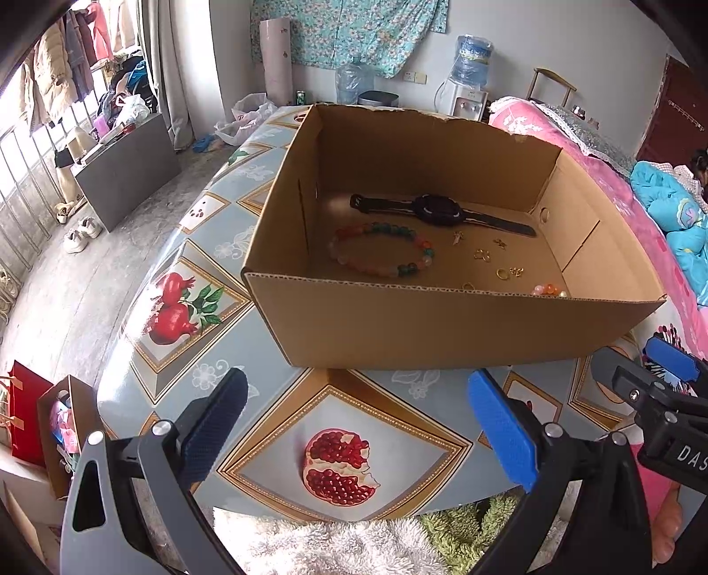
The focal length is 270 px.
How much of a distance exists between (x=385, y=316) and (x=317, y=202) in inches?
8.03

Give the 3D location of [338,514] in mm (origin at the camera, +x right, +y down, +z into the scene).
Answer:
(-11, 146, 141)

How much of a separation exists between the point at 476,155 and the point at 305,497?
35.5cm

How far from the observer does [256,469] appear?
15.2 cm

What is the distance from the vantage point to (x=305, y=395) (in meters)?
0.184

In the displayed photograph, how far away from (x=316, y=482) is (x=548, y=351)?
7.63 inches

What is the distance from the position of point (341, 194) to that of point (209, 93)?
165.3 cm

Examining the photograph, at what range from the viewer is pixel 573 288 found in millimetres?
231

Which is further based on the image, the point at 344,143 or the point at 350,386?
the point at 344,143

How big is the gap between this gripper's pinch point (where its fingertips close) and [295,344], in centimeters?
4.5

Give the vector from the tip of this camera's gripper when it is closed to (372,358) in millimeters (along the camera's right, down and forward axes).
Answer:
(12, 4, 42)

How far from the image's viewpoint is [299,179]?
0.184 metres

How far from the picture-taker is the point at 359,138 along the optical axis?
0.245 meters

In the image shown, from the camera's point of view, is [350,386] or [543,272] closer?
[350,386]

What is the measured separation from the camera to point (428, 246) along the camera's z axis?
0.254 metres

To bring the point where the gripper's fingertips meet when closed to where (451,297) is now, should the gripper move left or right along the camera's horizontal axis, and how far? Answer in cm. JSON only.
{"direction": "right", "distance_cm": 3.9}

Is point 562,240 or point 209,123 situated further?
point 209,123

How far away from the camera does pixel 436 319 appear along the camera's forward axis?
122 mm

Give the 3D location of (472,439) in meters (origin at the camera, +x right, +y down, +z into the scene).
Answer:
(0.087, 0.104, 0.166)

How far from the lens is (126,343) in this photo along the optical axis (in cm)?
19.5

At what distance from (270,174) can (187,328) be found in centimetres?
23.5

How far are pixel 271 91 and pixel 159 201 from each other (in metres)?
1.089

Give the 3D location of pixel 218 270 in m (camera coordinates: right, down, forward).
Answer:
(-0.133, -0.028, 0.243)

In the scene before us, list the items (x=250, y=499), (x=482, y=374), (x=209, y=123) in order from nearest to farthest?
(x=482, y=374) < (x=250, y=499) < (x=209, y=123)

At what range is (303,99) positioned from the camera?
1555 millimetres

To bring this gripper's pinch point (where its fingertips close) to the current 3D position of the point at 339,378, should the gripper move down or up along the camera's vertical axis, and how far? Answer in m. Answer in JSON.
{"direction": "down", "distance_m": 0.024}

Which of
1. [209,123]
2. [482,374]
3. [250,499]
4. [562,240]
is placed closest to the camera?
[482,374]
